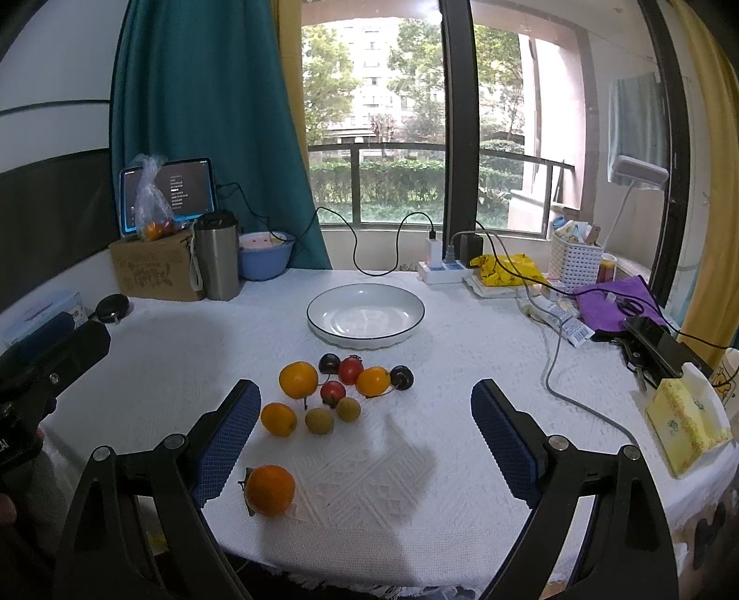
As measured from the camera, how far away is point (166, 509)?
4.1 centimetres

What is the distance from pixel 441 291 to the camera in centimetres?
56.1

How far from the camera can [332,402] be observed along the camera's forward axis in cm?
28.8

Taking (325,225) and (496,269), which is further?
(325,225)

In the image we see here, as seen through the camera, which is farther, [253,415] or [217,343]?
[217,343]

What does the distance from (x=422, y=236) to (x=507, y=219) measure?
752 mm

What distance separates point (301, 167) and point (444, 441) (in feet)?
1.78

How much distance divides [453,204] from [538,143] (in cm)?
194.5

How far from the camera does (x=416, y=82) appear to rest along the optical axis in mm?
1622

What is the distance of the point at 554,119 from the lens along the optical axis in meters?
1.72

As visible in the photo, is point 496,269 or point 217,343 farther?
point 496,269

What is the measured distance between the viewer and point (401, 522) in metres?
0.18

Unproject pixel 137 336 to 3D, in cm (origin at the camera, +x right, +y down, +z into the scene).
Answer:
(-40.8, 6.4, 38.9)

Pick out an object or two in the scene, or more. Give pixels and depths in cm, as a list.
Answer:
- fruits [339,393]: 29.2 cm
- bare plate [366,314]: 47.1 cm
- table [463,360]: 36.3 cm

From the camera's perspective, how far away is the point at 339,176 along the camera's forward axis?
201.3 centimetres

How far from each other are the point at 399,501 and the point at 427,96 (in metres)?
2.23

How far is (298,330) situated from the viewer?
1.426ft

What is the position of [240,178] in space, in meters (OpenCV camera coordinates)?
(-0.328, -0.309, 0.643)
